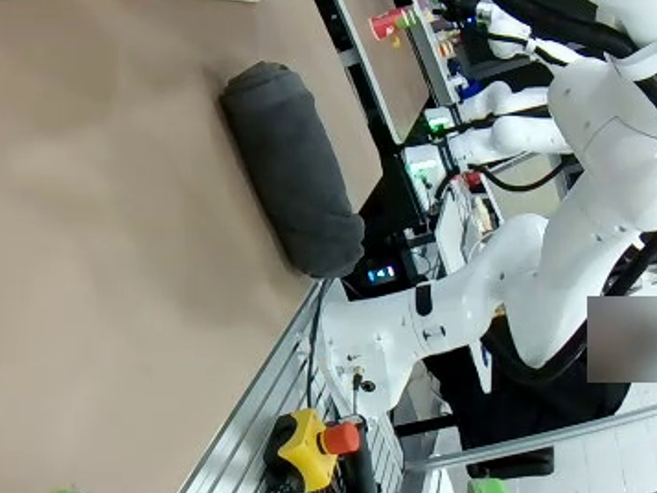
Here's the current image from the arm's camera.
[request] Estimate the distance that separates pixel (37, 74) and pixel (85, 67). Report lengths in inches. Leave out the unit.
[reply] 2.1
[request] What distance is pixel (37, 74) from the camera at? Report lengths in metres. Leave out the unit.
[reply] 0.372
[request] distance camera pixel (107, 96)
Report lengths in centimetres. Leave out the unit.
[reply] 43.7
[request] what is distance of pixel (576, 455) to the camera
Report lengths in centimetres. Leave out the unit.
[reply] 290.1
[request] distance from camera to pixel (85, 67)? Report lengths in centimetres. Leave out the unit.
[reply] 42.1
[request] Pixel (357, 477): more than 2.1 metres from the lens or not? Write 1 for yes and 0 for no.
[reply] 0
